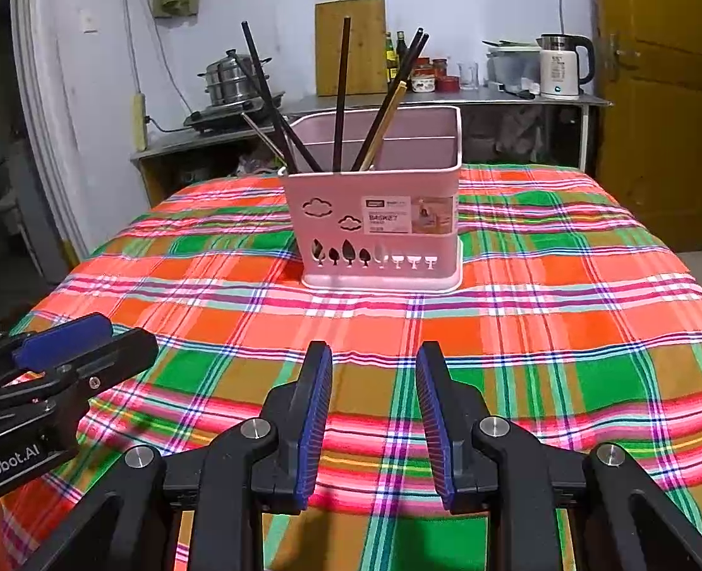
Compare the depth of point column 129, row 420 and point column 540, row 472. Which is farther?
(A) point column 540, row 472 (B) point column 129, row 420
B
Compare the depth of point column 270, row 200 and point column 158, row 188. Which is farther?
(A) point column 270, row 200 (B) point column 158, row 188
B
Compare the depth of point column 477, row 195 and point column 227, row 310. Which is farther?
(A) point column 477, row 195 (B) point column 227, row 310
A
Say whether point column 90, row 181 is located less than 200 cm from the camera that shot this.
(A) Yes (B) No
A
